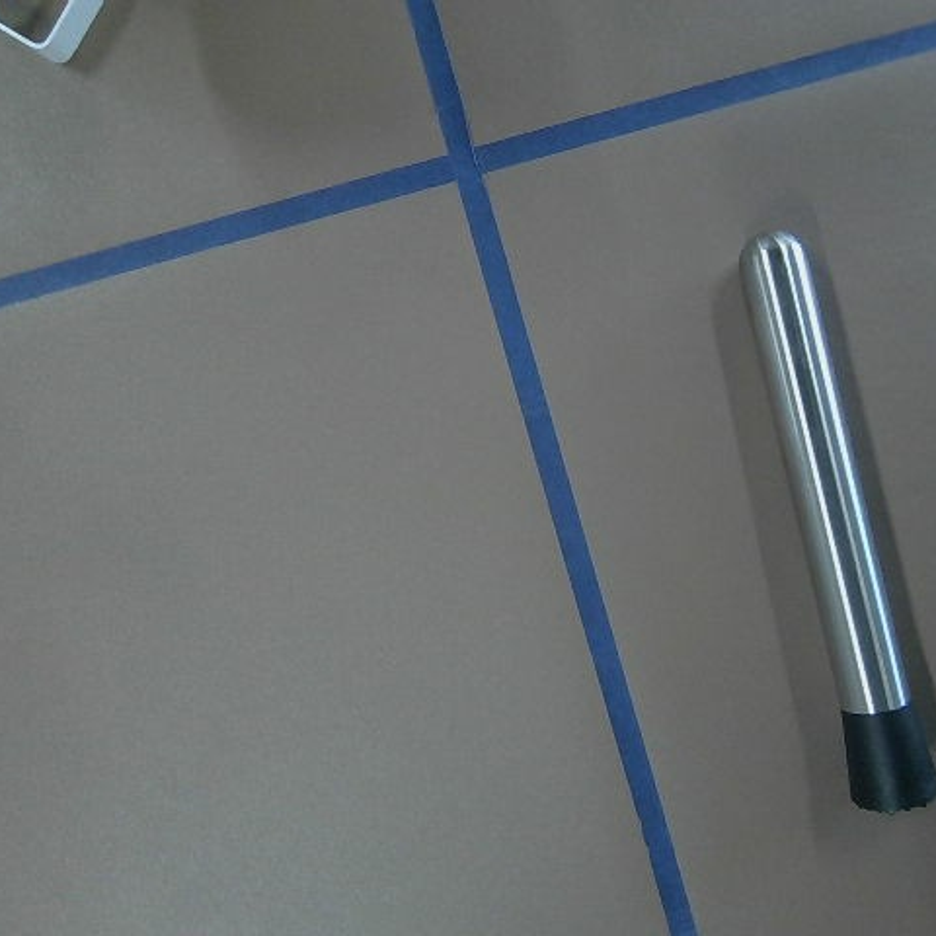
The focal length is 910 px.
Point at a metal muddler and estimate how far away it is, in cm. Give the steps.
Position in the image: (892, 775)
Opposite edges: (758, 237), (900, 808)
Size in pixels = sqrt((900 - 758)^2 + (808 - 237)^2) = 588 px
True size: about 21.1 cm
Depth = focal length * true size / size in pixels = 910 * 21.1 / 588 = 32.7 cm
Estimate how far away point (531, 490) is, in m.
0.337
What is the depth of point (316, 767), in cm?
33.9
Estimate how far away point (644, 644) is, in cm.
34.1
